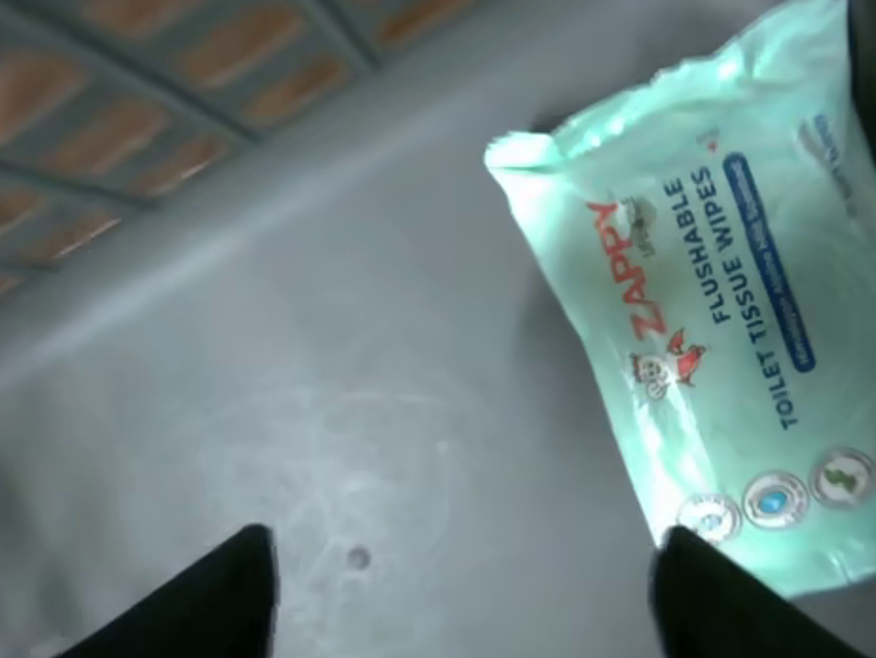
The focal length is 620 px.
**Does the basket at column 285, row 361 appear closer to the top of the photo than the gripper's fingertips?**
yes

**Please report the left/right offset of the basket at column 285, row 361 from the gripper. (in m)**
left 0.051

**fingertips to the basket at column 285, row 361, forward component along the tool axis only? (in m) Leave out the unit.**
0.091

